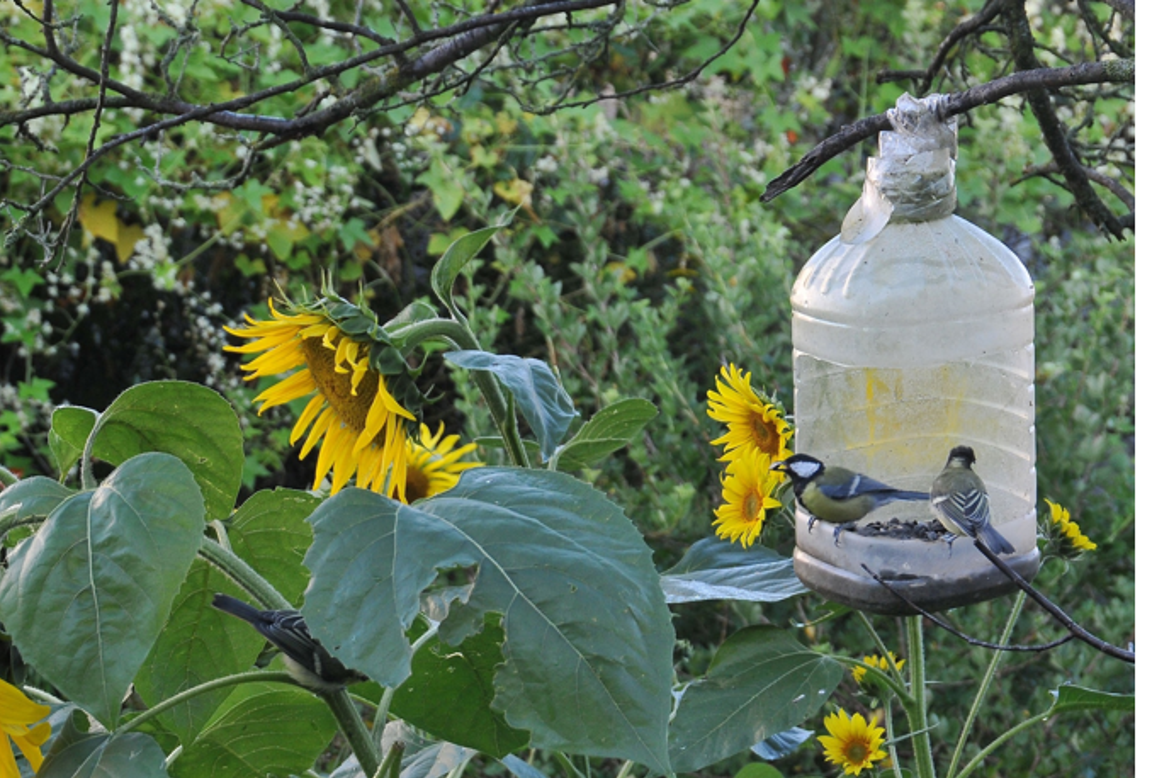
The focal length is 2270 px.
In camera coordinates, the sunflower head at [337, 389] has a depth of 153 centimeters.
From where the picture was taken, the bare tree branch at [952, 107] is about 144 centimeters away.
